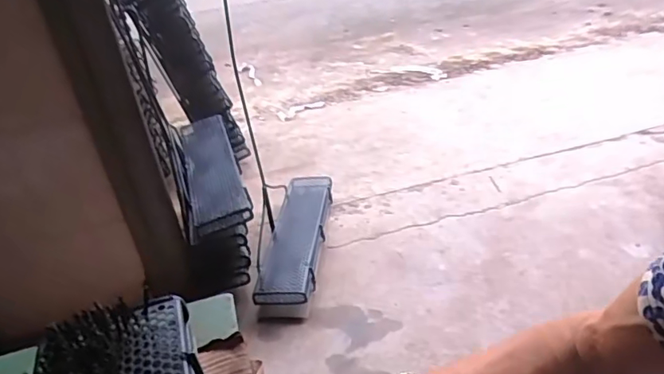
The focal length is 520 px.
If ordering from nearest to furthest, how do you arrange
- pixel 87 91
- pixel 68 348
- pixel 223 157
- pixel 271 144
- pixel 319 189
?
pixel 68 348, pixel 87 91, pixel 223 157, pixel 319 189, pixel 271 144

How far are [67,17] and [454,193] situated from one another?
1334 mm

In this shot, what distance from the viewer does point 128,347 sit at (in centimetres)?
51.1

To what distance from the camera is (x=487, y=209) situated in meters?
1.79

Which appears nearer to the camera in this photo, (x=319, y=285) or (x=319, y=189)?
(x=319, y=285)

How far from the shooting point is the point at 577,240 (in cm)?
159.4

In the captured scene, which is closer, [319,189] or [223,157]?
[223,157]

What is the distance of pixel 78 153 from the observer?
136.4 centimetres

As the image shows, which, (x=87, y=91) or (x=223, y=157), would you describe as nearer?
(x=87, y=91)

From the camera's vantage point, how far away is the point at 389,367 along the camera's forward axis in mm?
1293

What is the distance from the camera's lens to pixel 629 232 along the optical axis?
1585 millimetres

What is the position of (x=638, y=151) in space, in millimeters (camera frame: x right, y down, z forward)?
(1210, -140, 2053)

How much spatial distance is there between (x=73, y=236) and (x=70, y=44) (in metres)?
0.56

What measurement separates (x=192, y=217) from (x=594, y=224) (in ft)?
4.04

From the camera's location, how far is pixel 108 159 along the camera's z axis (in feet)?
4.36

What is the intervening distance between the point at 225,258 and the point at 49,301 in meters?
0.49

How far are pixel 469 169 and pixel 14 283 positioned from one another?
158.5 centimetres

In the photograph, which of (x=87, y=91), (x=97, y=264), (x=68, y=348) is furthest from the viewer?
(x=97, y=264)

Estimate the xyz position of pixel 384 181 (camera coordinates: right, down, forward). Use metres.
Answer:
(0.214, -0.021, 2.107)

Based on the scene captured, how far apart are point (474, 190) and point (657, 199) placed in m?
0.59

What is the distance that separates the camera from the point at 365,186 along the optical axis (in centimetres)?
207.5

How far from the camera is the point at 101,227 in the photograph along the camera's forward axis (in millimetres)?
1462

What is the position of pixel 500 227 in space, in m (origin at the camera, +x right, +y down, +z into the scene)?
(0.547, 0.133, 1.693)
